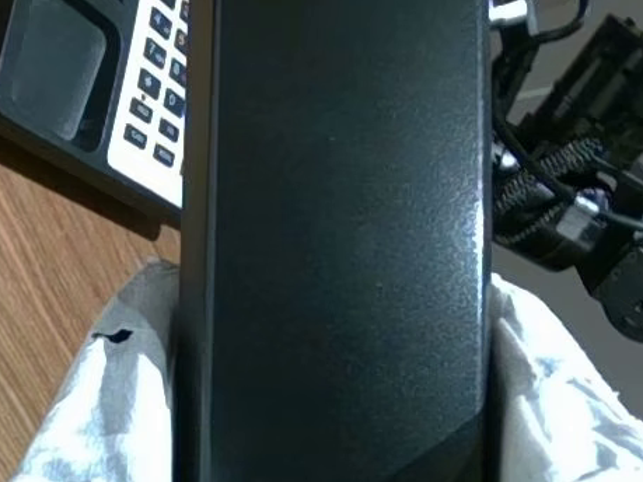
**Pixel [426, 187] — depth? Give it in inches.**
Around 3.8 inches

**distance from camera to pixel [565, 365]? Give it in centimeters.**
Around 9.2 centimeters

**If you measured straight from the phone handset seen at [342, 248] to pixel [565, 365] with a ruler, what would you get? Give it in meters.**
Around 0.025 meters

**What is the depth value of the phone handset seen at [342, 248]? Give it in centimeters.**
Around 9.5 centimeters

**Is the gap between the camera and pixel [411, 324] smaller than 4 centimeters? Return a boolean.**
False

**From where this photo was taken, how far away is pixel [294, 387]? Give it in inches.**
Around 3.6 inches

